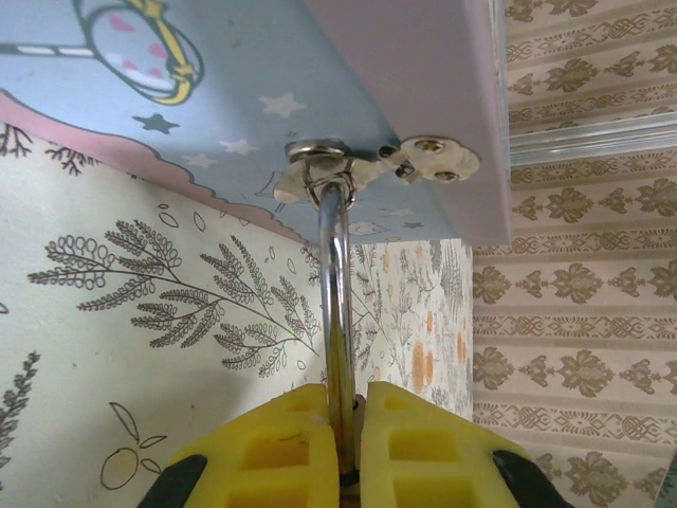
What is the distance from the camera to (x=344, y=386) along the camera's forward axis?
0.076 m

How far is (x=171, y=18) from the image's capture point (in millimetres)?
42

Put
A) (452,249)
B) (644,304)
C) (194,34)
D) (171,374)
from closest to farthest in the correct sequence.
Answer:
(194,34)
(171,374)
(452,249)
(644,304)

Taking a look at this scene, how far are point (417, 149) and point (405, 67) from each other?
0.018 meters

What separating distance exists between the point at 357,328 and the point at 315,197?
0.465ft

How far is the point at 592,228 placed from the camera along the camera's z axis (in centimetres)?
68.2

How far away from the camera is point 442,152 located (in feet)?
0.201

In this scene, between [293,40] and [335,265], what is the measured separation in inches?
1.46

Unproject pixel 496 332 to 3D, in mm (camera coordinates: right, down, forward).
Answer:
(256, 130, 682)

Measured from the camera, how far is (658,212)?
2.134 ft

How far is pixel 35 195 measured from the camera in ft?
0.234

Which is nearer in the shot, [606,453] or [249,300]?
[249,300]

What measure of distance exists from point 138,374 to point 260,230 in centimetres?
5.9

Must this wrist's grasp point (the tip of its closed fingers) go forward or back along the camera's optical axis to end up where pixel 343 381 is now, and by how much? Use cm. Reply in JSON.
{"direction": "back", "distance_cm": 1.8}

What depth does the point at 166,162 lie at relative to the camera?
0.077 m

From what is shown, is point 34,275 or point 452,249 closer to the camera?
point 34,275

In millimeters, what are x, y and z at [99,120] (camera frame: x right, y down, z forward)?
(-36, -20, 61)

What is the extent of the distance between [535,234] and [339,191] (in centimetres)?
73.0

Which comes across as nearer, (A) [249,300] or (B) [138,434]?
(B) [138,434]

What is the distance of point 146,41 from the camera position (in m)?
0.044

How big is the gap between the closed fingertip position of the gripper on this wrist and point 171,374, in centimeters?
4.3

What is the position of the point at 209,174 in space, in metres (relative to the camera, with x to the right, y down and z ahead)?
(-0.026, -0.016, 0.081)

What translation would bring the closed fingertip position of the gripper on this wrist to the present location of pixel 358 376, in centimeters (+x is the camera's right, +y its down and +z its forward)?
(0.6, 2.6, 11.2)

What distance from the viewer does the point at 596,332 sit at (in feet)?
2.051

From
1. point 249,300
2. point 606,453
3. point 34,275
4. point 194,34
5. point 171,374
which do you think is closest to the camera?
point 194,34

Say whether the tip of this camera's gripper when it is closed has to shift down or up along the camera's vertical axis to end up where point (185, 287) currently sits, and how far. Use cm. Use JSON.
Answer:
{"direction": "up", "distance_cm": 2.6}

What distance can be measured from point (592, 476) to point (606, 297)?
25.9 cm
